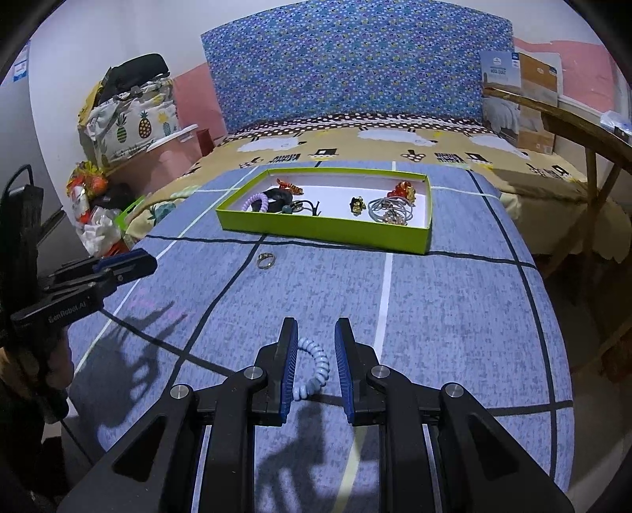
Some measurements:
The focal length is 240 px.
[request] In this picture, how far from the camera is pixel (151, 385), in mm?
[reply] 159 mm.
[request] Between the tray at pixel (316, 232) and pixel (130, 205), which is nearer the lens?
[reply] The tray at pixel (316, 232).
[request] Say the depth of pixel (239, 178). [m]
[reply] 0.501 m.
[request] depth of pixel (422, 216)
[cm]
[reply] 29.1 cm.
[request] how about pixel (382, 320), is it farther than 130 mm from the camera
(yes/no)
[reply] Yes.
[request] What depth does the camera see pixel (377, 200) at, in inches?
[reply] 12.3 in.
